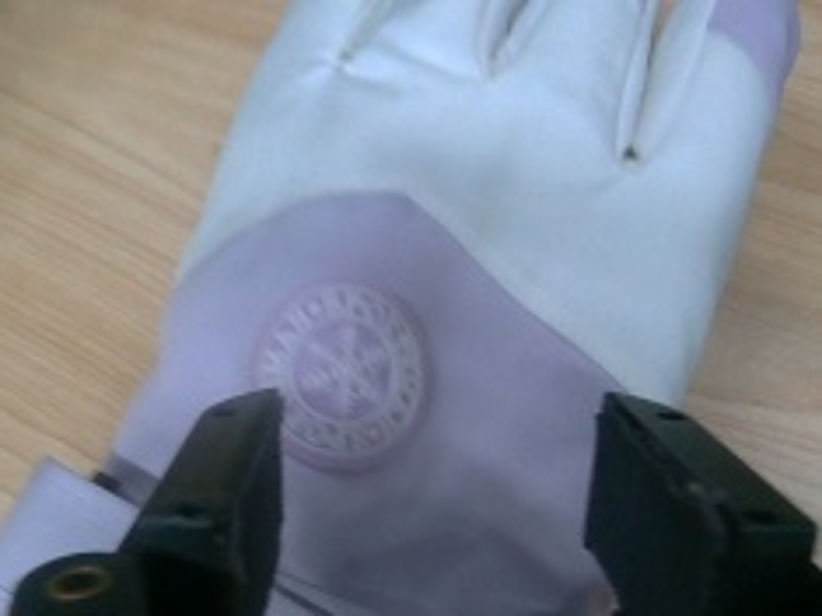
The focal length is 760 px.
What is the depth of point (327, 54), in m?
0.136
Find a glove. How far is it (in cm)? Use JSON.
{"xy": [459, 257], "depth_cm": 11.4}
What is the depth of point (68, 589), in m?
0.066
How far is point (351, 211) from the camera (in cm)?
11.6
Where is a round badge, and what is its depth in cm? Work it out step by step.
Location: (341, 355)
Edge pixels: (341, 285), (341, 467)
Size in pixels = 467 - 285 = 182 px
Real size ~ 2.6 cm
Depth = focal length * real size / size in pixels = 760 * 2.6 / 182 = 10.9 cm
